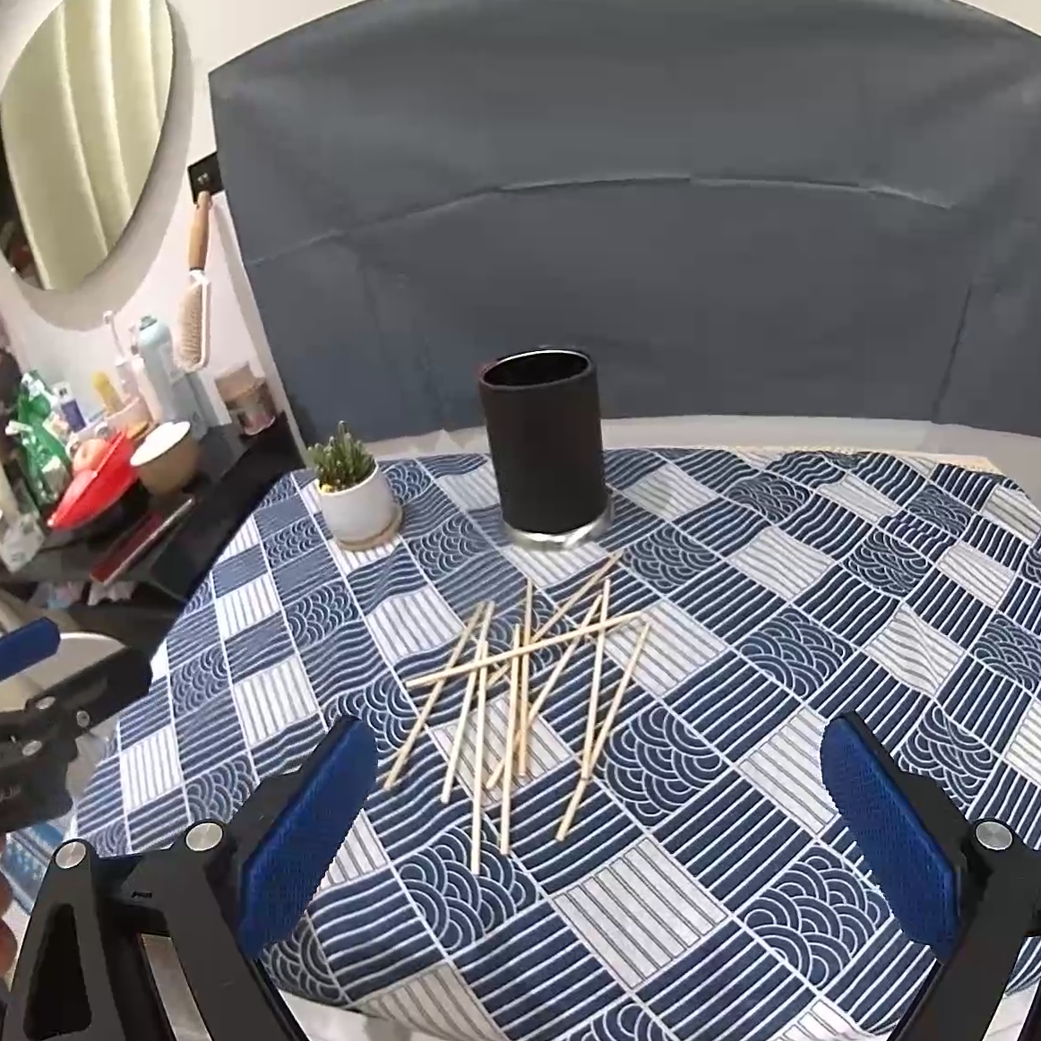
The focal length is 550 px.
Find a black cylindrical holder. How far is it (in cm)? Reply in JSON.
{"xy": [540, 396], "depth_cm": 43.2}
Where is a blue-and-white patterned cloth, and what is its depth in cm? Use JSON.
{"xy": [709, 909], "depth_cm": 27.0}
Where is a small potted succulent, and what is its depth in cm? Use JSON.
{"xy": [357, 501], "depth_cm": 51.6}
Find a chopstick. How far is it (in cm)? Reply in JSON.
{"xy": [625, 679], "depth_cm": 40.0}
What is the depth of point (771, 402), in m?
0.669
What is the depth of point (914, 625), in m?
0.406
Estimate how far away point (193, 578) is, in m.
0.537
